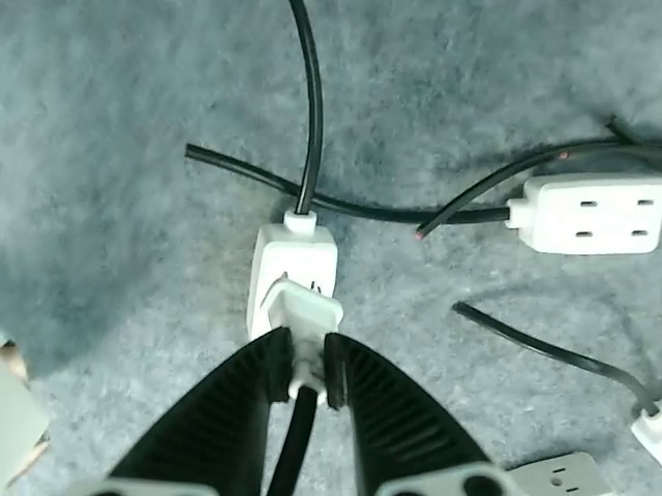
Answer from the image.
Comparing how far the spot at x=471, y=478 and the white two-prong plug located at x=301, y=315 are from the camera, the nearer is the spot at x=471, y=478.
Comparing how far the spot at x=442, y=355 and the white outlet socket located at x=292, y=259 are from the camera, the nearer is the white outlet socket located at x=292, y=259.
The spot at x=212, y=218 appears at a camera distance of 18.3 cm.
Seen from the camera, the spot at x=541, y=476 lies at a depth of 24.4 cm.
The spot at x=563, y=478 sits 24.0 cm from the camera.
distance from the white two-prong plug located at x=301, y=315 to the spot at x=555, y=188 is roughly 11.1 cm
